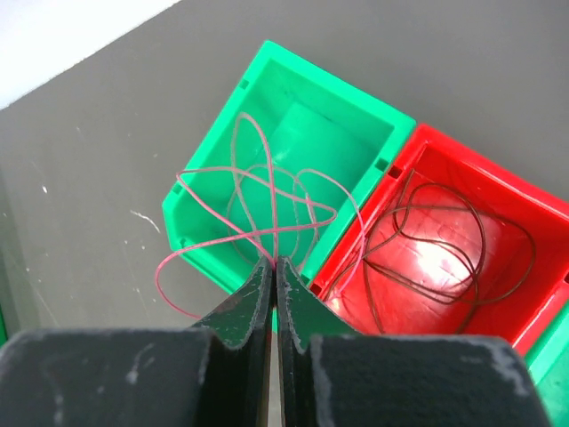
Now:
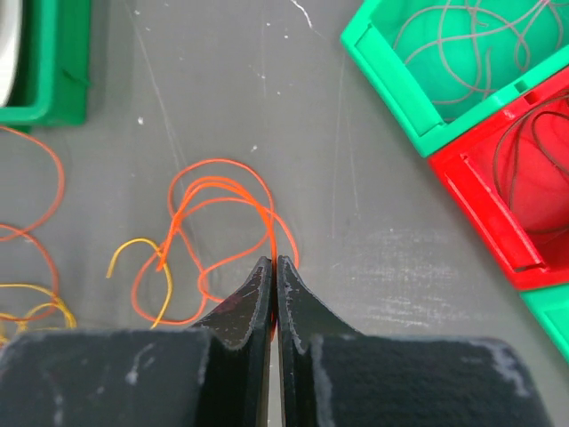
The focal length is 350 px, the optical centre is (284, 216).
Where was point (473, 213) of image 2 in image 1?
hidden
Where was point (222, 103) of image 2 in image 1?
[114, 325]
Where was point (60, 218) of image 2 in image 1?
out of view
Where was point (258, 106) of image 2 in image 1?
[142, 318]
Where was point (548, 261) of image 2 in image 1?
hidden
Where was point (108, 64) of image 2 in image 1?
[19, 322]
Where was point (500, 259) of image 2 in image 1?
hidden
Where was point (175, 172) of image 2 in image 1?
hidden
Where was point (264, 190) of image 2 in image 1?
hidden
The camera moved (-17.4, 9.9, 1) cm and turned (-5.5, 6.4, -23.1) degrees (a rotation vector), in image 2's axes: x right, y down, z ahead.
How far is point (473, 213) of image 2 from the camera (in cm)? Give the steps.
In image 1: hidden, so can't triangulate
Depth ≈ 25.8 cm
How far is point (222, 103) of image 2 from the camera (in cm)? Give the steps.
In image 1: (114, 325)
Lens distortion: small
Corrected for the turn = (114, 325) rotated by (5.5, -6.4, 23.1) degrees = (42, 210)
Parallax in x = 42 - 222 = -180 px
Pixels from centre = 42 - 284 = -242 px
Depth = (focal length * move right - pixels from centre * move ahead) / parallax = (350 * (-17.4) - (-242) * 1) / (-180) = (-6090 - (-242)) / (-180) = -5848 / (-180) = 32.5 cm
